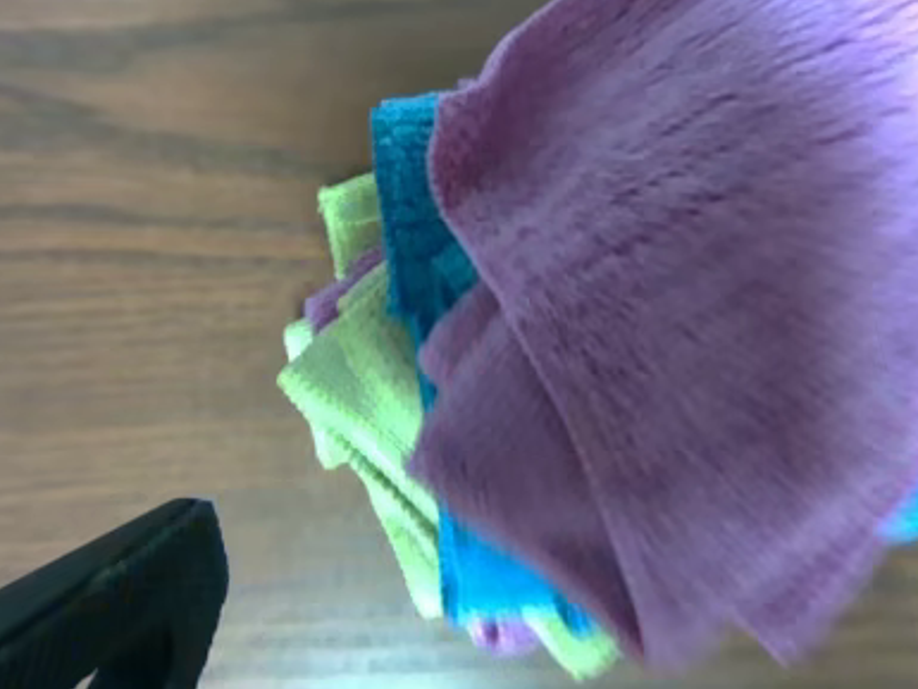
- planar end effector move to the cloth at (797,196): right 40mm and up 24mm
- the cloth at (797,196) ahead of fingertips along the tool axis: 58mm
